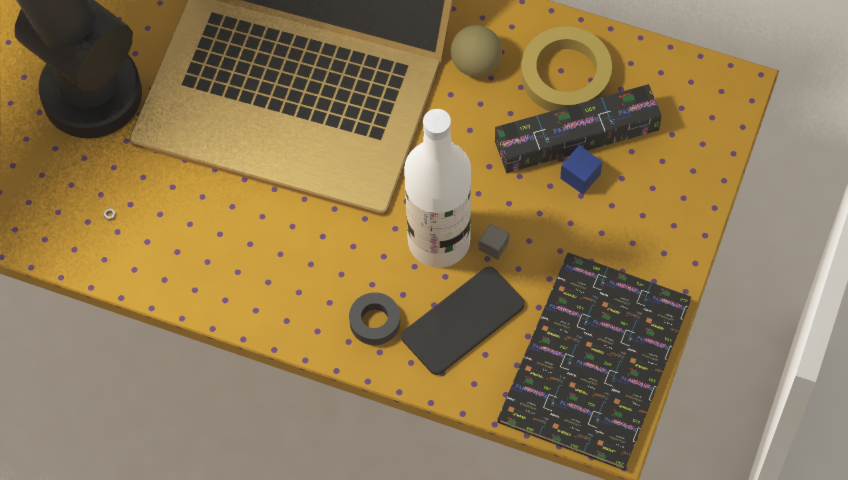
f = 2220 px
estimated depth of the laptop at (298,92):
2.77 m
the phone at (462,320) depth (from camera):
2.64 m
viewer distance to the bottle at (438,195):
2.51 m
